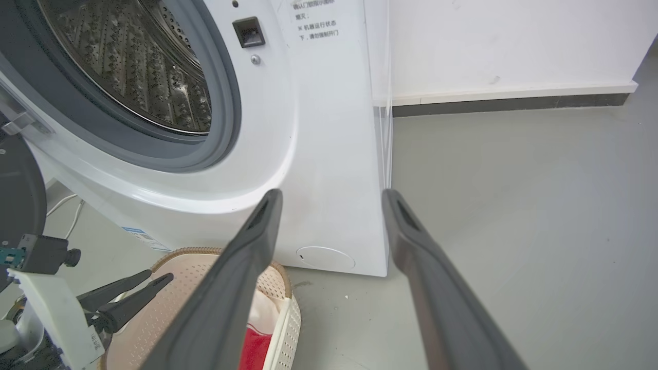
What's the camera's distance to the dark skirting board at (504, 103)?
Depth: 76.9 cm.

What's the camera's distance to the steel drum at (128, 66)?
Depth: 54.4 cm.

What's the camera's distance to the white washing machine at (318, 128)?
Depth: 24.8 cm.

